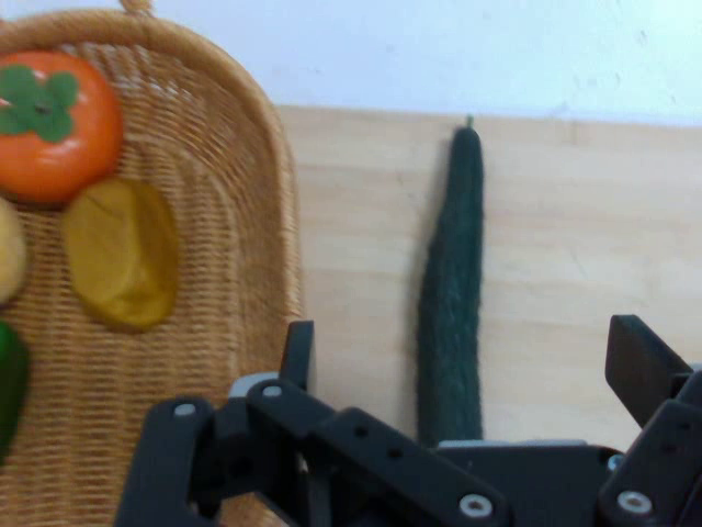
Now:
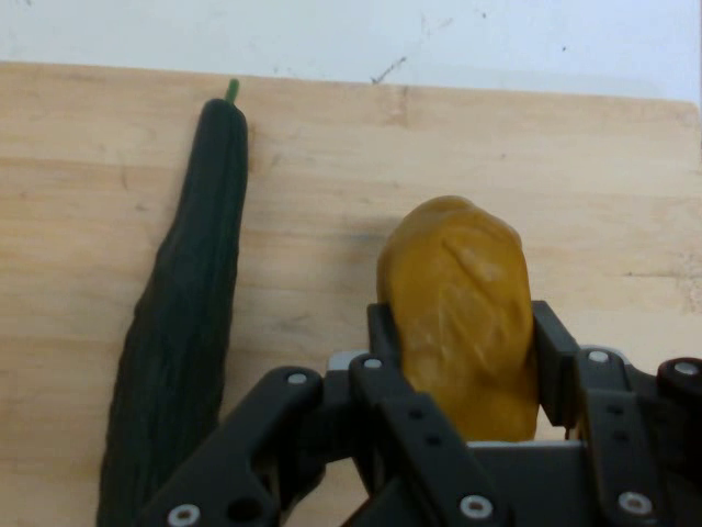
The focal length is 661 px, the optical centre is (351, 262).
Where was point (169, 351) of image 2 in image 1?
[456, 269]
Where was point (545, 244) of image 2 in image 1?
[676, 218]
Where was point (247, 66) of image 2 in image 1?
[463, 110]
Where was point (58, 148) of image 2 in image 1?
[356, 160]
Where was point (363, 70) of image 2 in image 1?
[539, 110]
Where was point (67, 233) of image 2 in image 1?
[367, 210]
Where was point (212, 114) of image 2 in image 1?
[460, 136]
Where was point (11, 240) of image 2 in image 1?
[334, 214]
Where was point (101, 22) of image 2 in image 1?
[367, 83]
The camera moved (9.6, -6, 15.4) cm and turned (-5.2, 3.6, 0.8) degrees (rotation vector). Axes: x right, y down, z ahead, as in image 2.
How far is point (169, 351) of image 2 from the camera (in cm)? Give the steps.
Match in image 1: (456, 269)
Lens distortion: small
With the camera's turn undone = (456, 269) rotated by (5.2, -3.6, -0.8) degrees = (414, 208)
Parallax in x = 414 − 169 = 245 px
Pixels from centre = 414 − 351 = 63 px
Depth = (focal length × move right − pixels from centre × move ahead) ÷ parallax = (661 × 9.6 − 63 × 15.4) ÷ 245 = (6345.6 − 970.2) ÷ 245 = 5375.4 ÷ 245 = 21.9 cm
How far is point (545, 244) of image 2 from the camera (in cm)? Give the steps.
Match in image 1: (676, 218)
Lens distortion: small
With the camera's turn undone = (676, 218) rotated by (5.2, -3.6, -0.8) degrees = (628, 155)
Parallax in y = 155 − 244 = -89 px
Pixels from centre = 155 − 262 = -107 px
Depth = (focal length × move down − pixels from centre × move ahead) ÷ parallax = (661 × (-6) − (-107) × 15.4) ÷ (-89) = (-3966 − (-1647.8)) ÷ (-89) = -2318.2 ÷ (-89) = 26.0 cm
